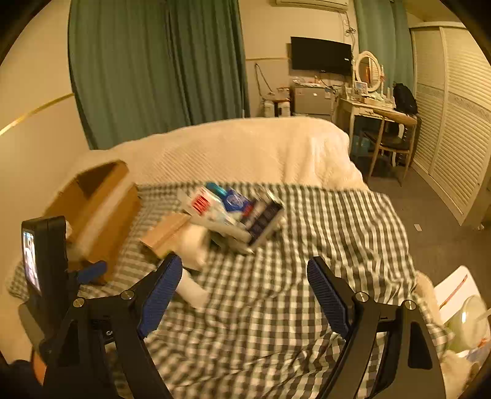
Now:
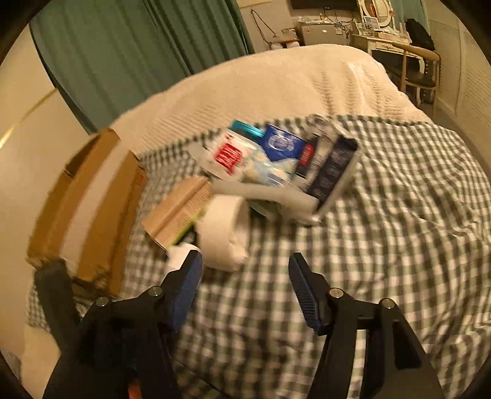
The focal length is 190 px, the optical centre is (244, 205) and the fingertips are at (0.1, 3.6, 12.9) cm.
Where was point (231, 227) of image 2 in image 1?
[197, 245]
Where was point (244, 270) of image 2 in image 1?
[200, 273]
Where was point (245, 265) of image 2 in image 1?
[202, 270]
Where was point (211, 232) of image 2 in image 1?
[186, 246]
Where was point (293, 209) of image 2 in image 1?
[235, 242]
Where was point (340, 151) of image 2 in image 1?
[270, 210]
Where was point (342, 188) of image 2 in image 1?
[270, 234]
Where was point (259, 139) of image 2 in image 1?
[222, 196]
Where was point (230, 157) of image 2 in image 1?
[201, 205]
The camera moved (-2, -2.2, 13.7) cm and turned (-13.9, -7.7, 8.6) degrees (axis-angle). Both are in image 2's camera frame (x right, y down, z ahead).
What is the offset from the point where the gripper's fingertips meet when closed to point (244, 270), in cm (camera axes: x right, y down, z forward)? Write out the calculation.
In image 1: (200, 273)
Lens distortion: too large to triangulate
Estimated depth ≈ 19.9 cm
Right of the camera ≈ 0.0 cm
Down from the camera ≈ 7.1 cm
Offset = (right, down, depth) - fingertips = (0.0, 7.1, 19.9) - (0.1, 3.6, 12.9) = (-0.1, 3.5, 7.0) cm
Would the fingertips close on that exact spot? no
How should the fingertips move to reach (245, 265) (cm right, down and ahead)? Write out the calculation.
In image 1: (202, 270)
Lens distortion: too large to triangulate
Estimated depth ≈ 20.2 cm
Right of the camera ≈ 0.2 cm
Down from the camera ≈ 6.6 cm
Offset = (right, down, depth) - fingertips = (0.2, 6.6, 20.2) - (0.1, 3.6, 12.9) = (0.1, 3.0, 7.3) cm
Would the fingertips close on that exact spot? no
